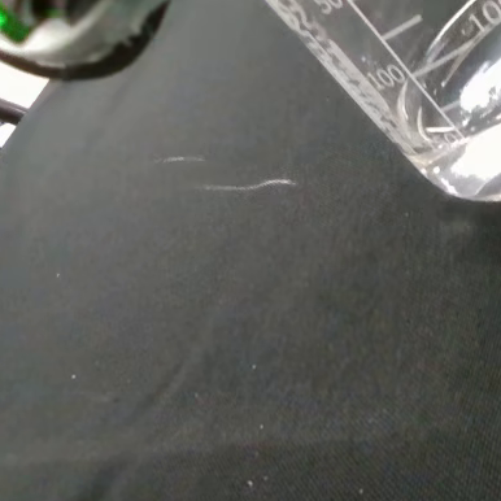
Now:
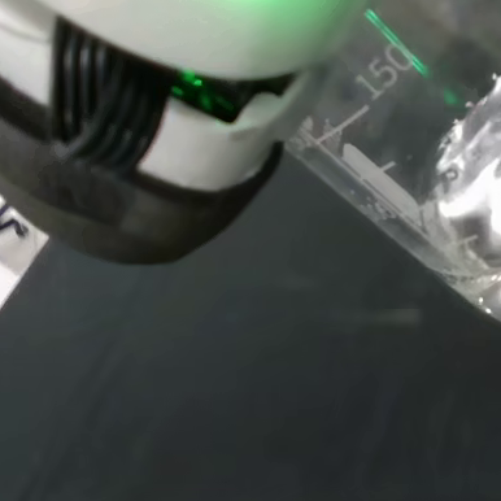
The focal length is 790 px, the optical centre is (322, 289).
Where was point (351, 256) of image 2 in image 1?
[234, 129]
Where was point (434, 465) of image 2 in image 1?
[246, 390]
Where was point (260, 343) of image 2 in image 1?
[121, 246]
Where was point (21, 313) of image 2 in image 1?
out of view
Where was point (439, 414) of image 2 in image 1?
[271, 319]
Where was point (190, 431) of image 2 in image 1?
[27, 359]
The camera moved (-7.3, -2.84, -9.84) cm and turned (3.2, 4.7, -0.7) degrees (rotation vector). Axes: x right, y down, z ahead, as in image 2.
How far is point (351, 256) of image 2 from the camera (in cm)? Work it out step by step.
Same point in image 1: (234, 129)
Lens distortion: small
Without the rotation = (234, 129) rotated by (-3.2, -4.7, 0.7) degrees = (171, 171)
Parallax in x = 171 − 351 = -180 px
Pixels from centre = 171 − 322 = -151 px
Depth = (focal length × move right − pixels from centre × move ahead) ÷ parallax = (790 × (-7.3) − (-151) × (-9.84)) ÷ (-180) = (-5767 − 1485.84) ÷ (-180) = -7252.84 ÷ (-180) = 40.3 cm
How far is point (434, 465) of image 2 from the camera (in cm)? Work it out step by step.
Same point in image 1: (246, 390)
Lens distortion: small
Without the rotation = (246, 390) rotated by (-3.2, -4.7, 0.7) degrees = (177, 435)
Parallax in x = 177 − 434 = -257 px
Pixels from centre = 177 − 322 = -145 px
Depth = (focal length × move right − pixels from centre × move ahead) ÷ parallax = (790 × (-7.3) − (-145) × (-9.84)) ÷ (-257) = (-5767 − 1426.8) ÷ (-257) = -7193.8 ÷ (-257) = 28.0 cm
